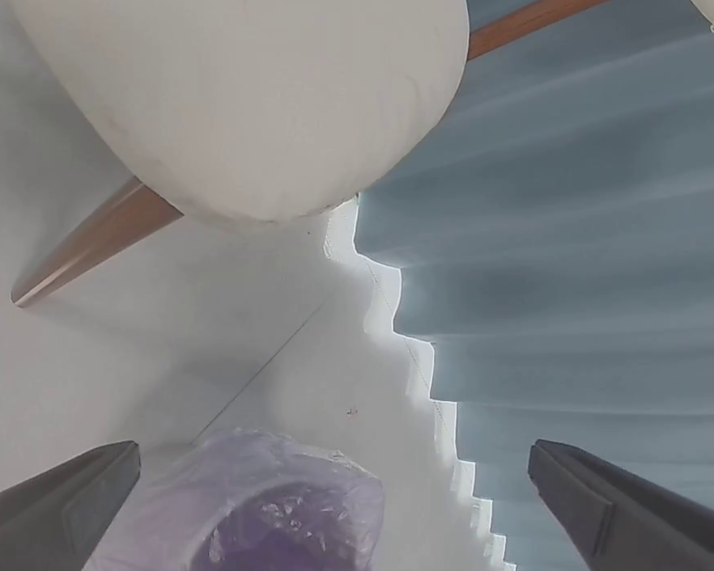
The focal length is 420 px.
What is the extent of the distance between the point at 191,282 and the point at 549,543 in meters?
1.174

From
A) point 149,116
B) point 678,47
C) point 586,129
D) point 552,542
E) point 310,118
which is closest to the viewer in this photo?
point 149,116

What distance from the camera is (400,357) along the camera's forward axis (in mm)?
981

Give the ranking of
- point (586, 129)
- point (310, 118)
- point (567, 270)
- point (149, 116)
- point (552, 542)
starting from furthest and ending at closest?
1. point (552, 542)
2. point (567, 270)
3. point (586, 129)
4. point (310, 118)
5. point (149, 116)

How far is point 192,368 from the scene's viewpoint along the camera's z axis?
0.589 metres

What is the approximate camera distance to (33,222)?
0.440 m

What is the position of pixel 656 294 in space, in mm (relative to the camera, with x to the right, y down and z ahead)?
(490, 23, 608)

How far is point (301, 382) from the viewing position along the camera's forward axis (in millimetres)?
744

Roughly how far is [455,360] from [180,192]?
94.8 cm

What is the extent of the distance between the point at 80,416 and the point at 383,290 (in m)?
0.673

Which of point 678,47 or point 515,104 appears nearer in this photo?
point 678,47

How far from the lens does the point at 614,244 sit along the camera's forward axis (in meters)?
0.608

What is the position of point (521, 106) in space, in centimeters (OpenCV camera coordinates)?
(24.3, -25.6, 55.8)

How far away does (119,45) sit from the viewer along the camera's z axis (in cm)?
9.3

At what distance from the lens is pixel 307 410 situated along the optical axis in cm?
74.4

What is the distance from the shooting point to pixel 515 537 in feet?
3.653

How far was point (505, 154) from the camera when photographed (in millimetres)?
639

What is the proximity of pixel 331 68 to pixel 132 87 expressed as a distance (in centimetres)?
8.1

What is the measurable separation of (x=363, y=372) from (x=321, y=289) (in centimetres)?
19.8

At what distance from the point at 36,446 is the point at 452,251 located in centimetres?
69.7

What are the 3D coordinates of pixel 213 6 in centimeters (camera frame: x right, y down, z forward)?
(-4.5, -8.9, 11.2)

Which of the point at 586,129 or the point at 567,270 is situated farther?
the point at 567,270
